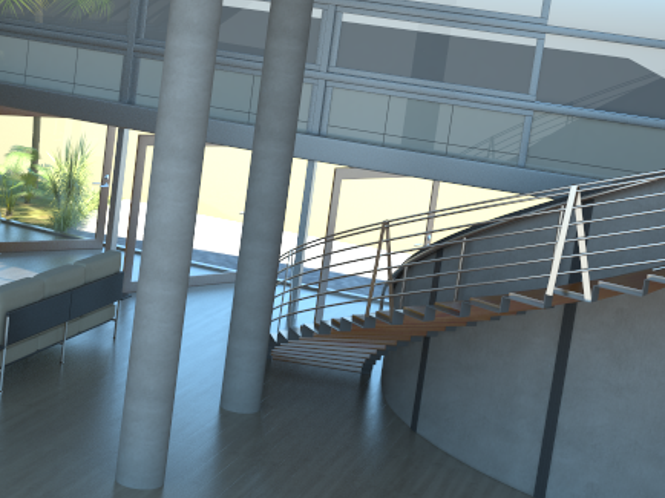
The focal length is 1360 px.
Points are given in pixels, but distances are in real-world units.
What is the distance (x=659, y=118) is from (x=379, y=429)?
5263mm

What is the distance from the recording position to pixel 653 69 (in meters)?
15.3

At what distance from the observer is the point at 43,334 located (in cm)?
1300

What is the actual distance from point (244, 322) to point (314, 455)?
1479 mm

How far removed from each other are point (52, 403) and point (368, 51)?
6.05 metres

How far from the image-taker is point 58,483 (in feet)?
33.6

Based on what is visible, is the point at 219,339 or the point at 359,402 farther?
the point at 219,339

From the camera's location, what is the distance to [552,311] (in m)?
11.2

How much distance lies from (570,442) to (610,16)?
19.6 feet

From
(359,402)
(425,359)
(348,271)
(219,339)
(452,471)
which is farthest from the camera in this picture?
(348,271)

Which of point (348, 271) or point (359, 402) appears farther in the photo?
point (348, 271)

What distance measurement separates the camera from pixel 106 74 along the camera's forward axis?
16982 mm

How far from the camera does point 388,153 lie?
15.7 metres

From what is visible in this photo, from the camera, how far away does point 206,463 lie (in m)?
11.1

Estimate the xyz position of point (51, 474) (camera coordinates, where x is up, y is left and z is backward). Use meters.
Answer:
(-1.72, 2.15, -10.41)

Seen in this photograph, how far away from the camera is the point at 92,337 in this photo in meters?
14.4

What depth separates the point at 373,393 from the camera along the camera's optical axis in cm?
1386

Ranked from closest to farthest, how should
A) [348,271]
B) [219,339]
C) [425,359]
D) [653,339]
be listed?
[653,339]
[425,359]
[219,339]
[348,271]

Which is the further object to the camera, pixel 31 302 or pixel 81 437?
pixel 31 302

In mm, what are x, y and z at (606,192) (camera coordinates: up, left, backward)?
(448, -2147, -10723)

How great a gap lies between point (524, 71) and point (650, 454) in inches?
236

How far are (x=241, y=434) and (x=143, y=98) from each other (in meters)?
6.18

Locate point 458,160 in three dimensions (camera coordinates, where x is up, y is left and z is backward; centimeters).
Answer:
(102, -144, -1553)
